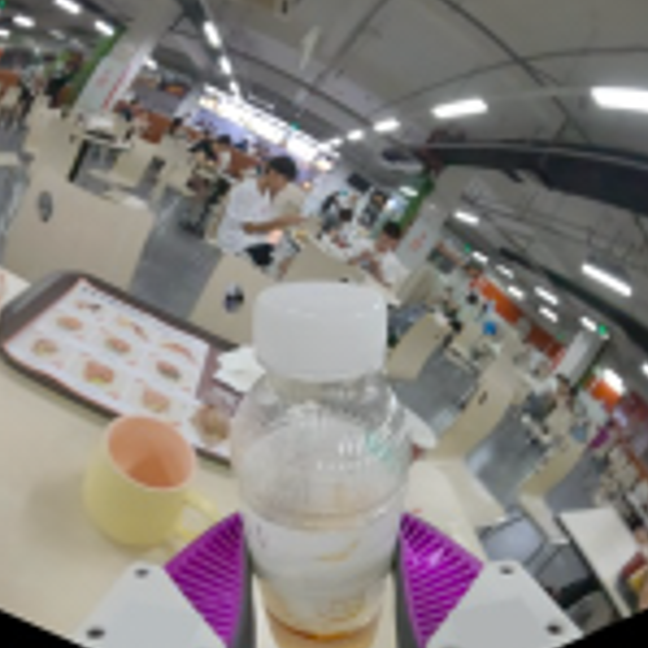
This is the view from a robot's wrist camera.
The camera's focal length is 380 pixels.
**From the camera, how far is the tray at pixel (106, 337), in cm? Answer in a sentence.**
Relative to the camera, the tray at pixel (106, 337) sits at a depth of 49.5 cm.

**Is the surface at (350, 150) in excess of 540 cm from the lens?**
Yes

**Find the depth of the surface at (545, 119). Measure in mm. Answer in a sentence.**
The distance between the lens and the surface at (545, 119) is 3547 mm.

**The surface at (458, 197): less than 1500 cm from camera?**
Yes

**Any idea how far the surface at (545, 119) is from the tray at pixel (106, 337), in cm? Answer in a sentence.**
The direct distance between the surface at (545, 119) and the tray at pixel (106, 337) works out to 503.0 cm.

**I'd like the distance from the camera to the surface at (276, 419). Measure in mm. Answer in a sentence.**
Looking through the camera, the surface at (276, 419) is about 94 mm away.

